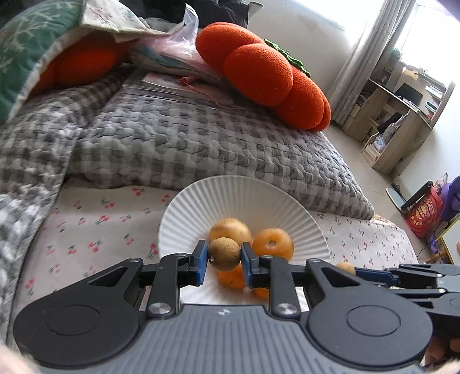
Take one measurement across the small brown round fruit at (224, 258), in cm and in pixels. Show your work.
Physical span ≈ 2.3 cm
Edge pixels: (223, 237), (225, 271)
Span in the image = √((225 - 223)² + (271 - 237)²) = 34 px
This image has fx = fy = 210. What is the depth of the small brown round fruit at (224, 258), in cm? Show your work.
Depth = focal length · physical span / span in the image = 210 · 2.3 / 34 = 14.2 cm
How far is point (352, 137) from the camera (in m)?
2.04
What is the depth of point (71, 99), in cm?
27.3
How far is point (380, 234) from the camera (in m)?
0.39
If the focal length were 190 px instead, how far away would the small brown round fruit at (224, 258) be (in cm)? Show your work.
Depth = focal length · physical span / span in the image = 190 · 2.3 / 34 = 12.9 cm
